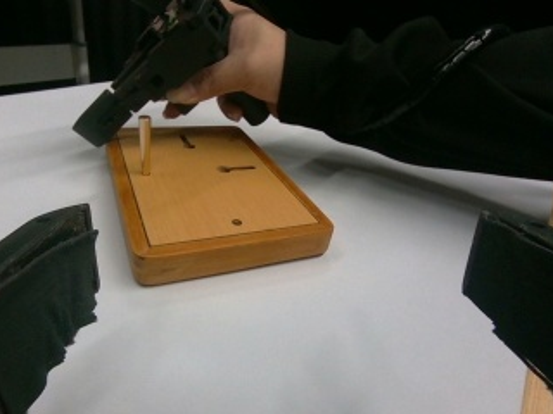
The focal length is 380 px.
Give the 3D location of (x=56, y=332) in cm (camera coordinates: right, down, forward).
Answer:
(-4.3, 2.4, 6.9)

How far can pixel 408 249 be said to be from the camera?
26.1 cm

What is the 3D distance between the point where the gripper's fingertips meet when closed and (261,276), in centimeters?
10.3

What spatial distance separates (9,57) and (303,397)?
1681mm

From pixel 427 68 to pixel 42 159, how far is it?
0.296 metres

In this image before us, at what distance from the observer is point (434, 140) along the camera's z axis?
0.943 ft

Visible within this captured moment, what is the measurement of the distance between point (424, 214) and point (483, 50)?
0.123m

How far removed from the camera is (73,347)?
5.90 inches

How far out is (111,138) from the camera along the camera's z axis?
27.9cm

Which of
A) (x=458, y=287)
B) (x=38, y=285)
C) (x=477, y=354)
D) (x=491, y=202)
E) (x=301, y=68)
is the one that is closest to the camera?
(x=38, y=285)

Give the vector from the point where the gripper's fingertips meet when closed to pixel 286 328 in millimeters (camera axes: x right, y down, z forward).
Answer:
(4, 52, 69)

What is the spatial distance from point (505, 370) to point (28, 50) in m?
1.724

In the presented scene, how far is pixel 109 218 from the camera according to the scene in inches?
9.02

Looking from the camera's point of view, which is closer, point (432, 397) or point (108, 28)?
point (432, 397)

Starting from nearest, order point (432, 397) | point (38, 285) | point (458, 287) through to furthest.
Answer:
point (38, 285)
point (432, 397)
point (458, 287)

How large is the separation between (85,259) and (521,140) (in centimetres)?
29.0

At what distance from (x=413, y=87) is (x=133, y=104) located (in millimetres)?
201

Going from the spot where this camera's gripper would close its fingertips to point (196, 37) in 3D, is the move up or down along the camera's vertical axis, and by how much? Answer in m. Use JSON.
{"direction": "up", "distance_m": 0.117}

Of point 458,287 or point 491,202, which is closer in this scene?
point 458,287

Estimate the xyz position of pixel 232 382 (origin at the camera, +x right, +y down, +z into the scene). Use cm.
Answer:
(-1.8, 7.2, 15.2)

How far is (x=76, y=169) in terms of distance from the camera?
10.74 inches

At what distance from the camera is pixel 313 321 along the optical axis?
18.9 centimetres

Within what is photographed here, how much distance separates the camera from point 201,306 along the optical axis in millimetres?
183

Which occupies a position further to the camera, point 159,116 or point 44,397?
point 159,116

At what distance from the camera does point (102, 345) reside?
0.153 metres

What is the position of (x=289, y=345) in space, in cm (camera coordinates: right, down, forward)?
(0.6, 6.4, 17.3)

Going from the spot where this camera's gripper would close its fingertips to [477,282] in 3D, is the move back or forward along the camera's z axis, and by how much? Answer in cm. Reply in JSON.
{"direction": "back", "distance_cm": 2.2}
